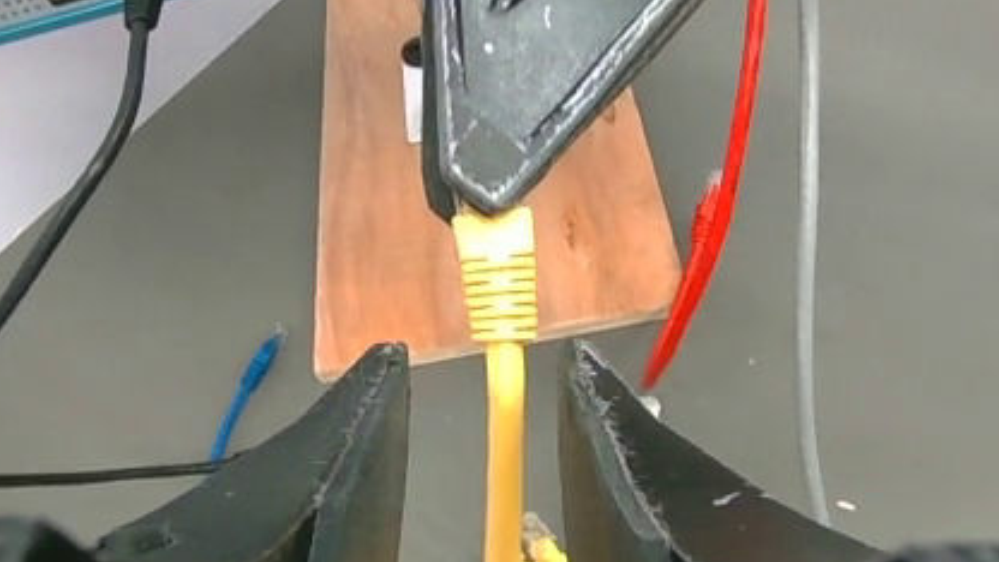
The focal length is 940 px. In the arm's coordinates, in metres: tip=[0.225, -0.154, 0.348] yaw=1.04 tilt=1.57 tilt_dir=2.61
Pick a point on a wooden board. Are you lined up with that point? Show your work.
Wooden board: pixel (390, 277)
Spot straight below the gripper: (494, 398)
Offset right in the picture ≈ -0.135 m
Offset up in the picture ≈ 0.279 m
Picture right, in the arm's axes = (cos(yaw), sin(yaw)) = (cos(1.04), sin(1.04)) = (0.506, 0.862)
Picture up, in the arm's axes = (-sin(yaw), cos(yaw)) = (-0.862, 0.506)
Move = offset right × picture right + offset up × picture up = -0.135 × (0.506, 0.862) + 0.279 × (-0.862, 0.506) = (-0.309, 0.025) m
New position = tip + move = (0.225, -0.154) + (-0.309, 0.025) = (-0.084, -0.129) m
Length of the move = √((-0.309)² + 0.025²) = 0.310 m
Lined up (within 0.02 m)? 0.310 ≥ 0.02, so no
